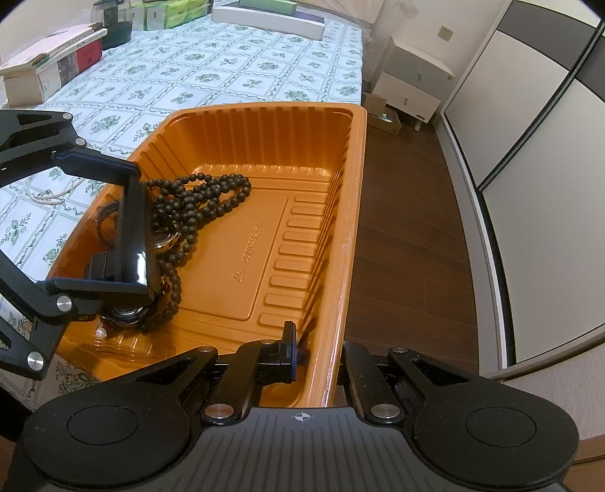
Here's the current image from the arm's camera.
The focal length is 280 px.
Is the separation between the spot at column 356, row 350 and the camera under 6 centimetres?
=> No.
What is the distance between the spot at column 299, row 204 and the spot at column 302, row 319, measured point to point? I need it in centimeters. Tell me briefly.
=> Close to 10.4 centimetres.
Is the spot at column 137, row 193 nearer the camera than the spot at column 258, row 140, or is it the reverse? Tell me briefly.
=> The spot at column 137, row 193 is closer.
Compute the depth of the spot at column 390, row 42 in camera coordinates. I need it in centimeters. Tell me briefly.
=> 125.7 centimetres, roughly.
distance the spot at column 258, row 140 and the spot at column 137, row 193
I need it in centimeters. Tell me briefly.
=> About 15.7 centimetres, straight-line.
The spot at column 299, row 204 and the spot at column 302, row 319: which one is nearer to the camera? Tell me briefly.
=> The spot at column 302, row 319 is nearer.
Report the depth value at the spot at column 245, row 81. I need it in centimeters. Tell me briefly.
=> The spot at column 245, row 81 sits about 42.0 centimetres away.
